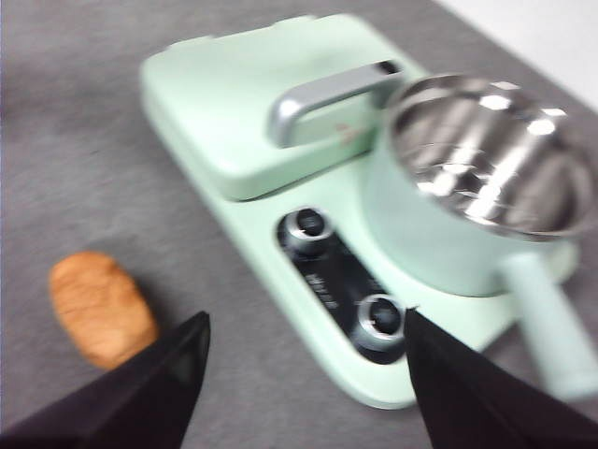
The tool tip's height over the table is 20.8 cm.
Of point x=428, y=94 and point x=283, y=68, point x=428, y=94 is higher.
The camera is 32.4 cm above the table.
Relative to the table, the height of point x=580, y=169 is 13.3 cm.
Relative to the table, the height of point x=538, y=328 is 11.2 cm.
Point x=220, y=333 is 0.0 cm above the table.
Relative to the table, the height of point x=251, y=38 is 8.7 cm.
